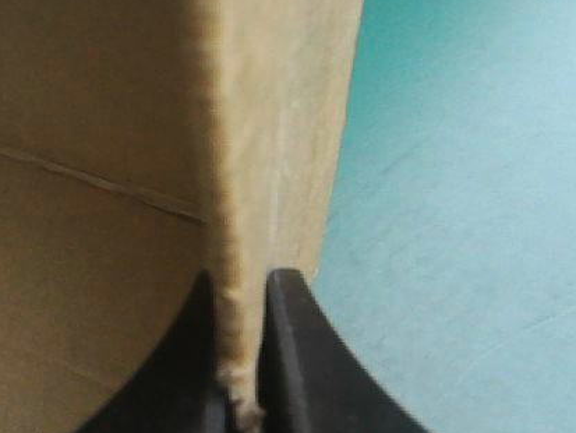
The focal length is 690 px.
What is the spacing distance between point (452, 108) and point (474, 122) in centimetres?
1.1

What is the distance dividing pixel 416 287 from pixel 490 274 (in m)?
0.030

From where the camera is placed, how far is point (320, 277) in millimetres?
269

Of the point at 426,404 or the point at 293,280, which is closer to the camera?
the point at 293,280

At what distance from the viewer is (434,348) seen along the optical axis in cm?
26.2

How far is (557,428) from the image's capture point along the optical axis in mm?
254

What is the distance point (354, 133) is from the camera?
300mm

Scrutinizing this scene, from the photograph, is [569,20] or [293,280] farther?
[569,20]

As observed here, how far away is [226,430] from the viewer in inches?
3.02

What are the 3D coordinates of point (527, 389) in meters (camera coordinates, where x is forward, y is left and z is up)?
(0.259, -0.084, -0.059)

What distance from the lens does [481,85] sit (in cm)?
31.9

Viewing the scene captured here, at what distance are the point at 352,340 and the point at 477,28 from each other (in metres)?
0.170

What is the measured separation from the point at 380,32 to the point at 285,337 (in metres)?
0.258

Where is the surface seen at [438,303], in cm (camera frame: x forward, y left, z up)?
(27.0, -5.6, -3.2)

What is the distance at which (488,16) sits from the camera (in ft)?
1.115

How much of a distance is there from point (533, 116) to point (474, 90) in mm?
27

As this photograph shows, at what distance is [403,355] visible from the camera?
0.260 m

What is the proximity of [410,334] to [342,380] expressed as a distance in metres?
0.181

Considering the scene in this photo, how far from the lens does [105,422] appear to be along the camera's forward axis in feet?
0.248

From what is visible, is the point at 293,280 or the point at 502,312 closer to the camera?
the point at 293,280

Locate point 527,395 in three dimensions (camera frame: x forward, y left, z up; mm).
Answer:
(258, -83, -62)
